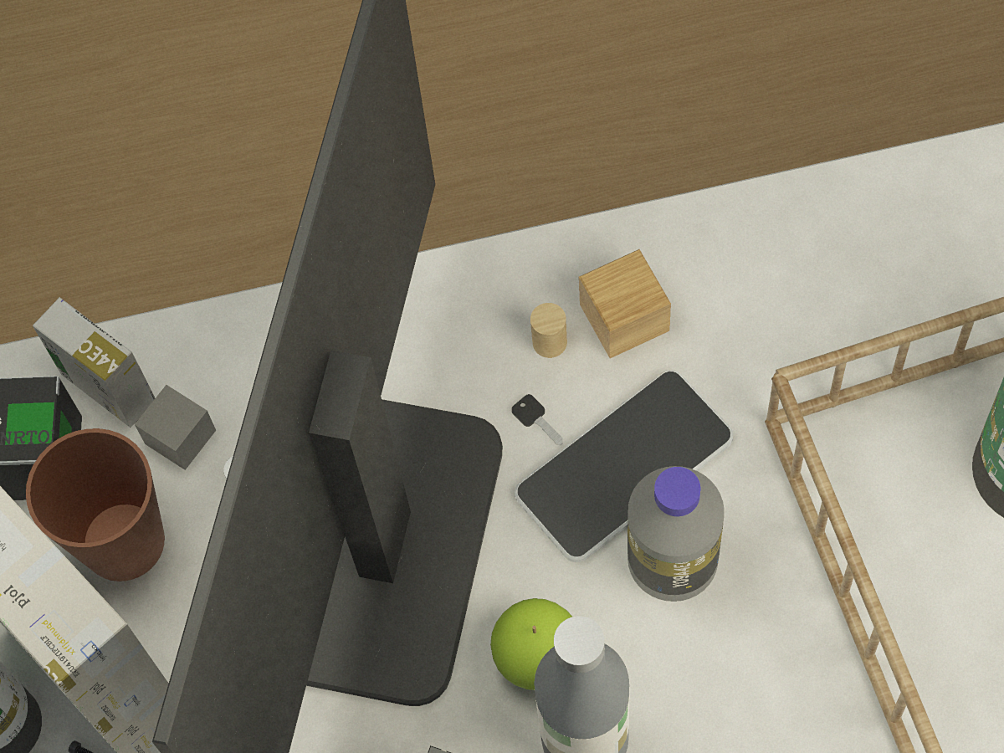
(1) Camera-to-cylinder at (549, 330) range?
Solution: Roughly 1.57 metres from the viewpoint.
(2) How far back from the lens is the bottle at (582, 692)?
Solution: 1.32 metres, roughly.
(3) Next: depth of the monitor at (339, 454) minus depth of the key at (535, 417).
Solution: Close to -0.27 metres.
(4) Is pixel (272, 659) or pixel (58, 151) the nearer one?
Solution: Pixel (272, 659) is in front.
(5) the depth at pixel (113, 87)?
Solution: About 2.77 metres from the camera.
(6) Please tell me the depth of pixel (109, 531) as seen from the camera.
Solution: That's 1.56 metres.
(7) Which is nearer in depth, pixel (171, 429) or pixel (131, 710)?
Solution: Pixel (131, 710) is nearer the lens.
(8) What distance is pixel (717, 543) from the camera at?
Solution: 1.46 metres or so.
